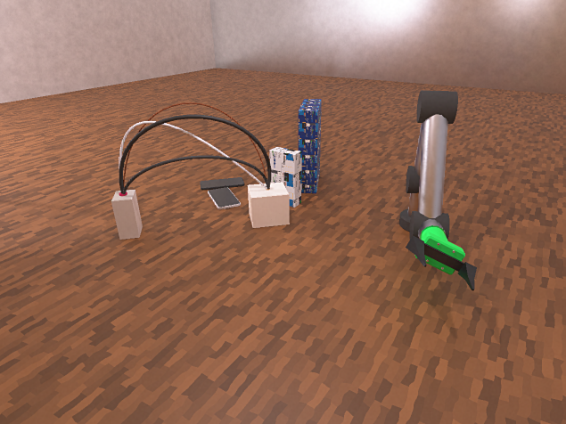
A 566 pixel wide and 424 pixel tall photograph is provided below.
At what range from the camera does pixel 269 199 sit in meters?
1.14

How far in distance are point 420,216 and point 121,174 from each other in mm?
761

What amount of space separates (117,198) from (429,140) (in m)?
0.80

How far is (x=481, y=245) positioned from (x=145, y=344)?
0.85 m

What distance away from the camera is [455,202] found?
4.271 ft

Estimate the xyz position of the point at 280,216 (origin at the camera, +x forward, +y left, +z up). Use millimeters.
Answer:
(1169, 7, -14)

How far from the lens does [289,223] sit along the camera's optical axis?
1183 mm

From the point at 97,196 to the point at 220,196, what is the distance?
418 millimetres

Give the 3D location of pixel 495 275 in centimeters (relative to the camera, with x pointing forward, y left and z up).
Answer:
(93.7, -49.5, -14.9)

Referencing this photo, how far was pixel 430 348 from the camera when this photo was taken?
0.74 m

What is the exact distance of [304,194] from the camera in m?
1.38

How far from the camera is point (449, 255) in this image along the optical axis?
814 millimetres

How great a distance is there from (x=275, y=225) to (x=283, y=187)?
11.3 cm

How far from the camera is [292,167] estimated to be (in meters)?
1.24

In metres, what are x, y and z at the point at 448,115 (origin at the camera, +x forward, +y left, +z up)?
(0.946, -0.387, 0.226)

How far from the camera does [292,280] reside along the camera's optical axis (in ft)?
3.08

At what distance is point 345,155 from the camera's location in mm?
1752

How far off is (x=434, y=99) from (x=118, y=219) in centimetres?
85.2
